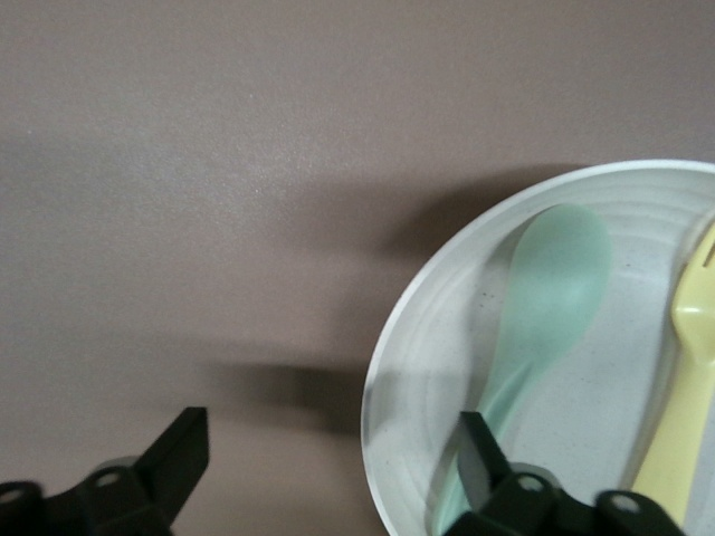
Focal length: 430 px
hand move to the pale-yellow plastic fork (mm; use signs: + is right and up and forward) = (+138, -23, +13)
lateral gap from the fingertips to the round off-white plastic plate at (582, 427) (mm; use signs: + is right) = +106
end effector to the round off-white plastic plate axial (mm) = 21
